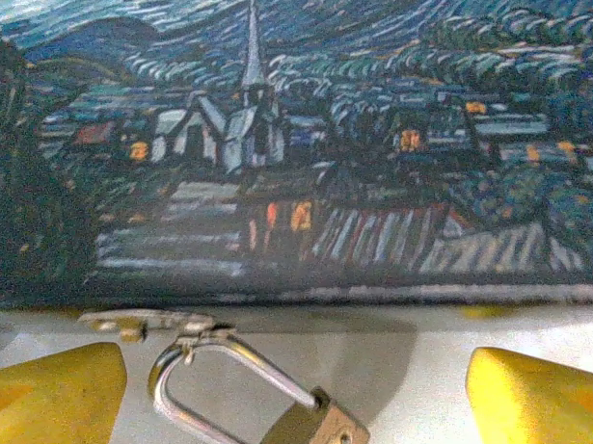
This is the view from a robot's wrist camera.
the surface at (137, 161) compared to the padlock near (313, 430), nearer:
surface at (137, 161)
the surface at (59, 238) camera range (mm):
62
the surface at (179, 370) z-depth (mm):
134
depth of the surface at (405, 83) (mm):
69
